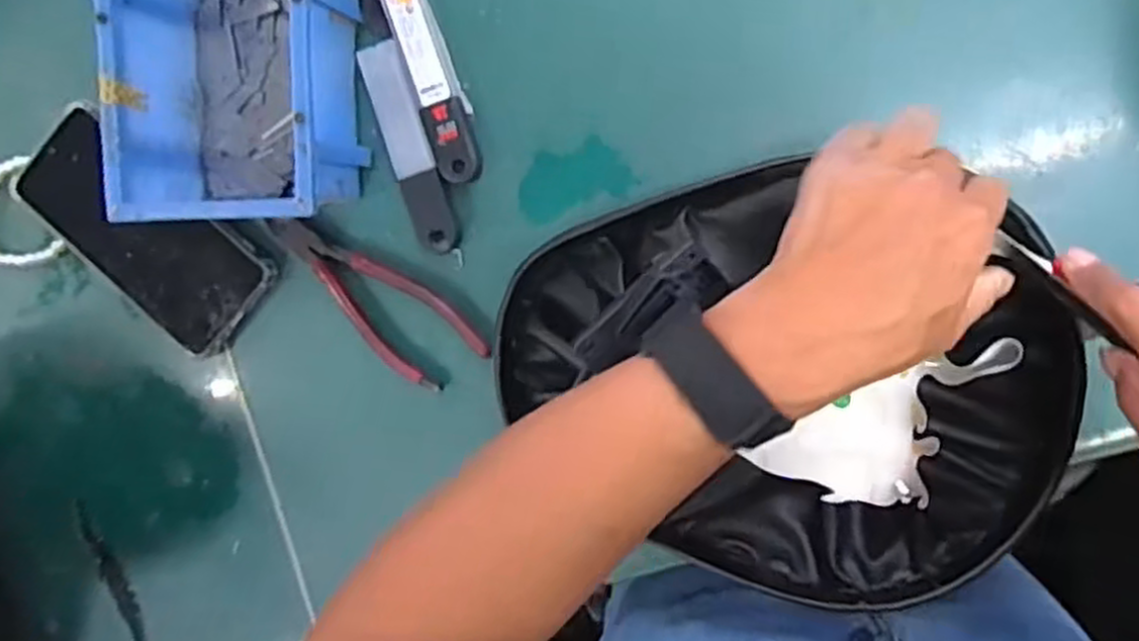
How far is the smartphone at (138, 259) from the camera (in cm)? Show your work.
Edge pixels: (44, 140), (247, 317)
Actual size across the view: about 16.7 cm
Size in the image = sqrt((247 - 44)^2 + (317 - 140)^2) = 269 px
Focal length: about 780 px
Distance = focal length * actual size / size in the image = 780 * 16.7 / 269 = 48.4 cm
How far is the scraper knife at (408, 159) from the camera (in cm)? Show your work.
Edge pixels: (374, 44), (443, 253)
Actual size across the view: about 13.1 cm
Size in the image = sqrt((443 - 374)^2 + (253 - 44)^2) = 220 px
Distance = focal length * actual size / size in the image = 780 * 13.1 / 220 = 46.4 cm
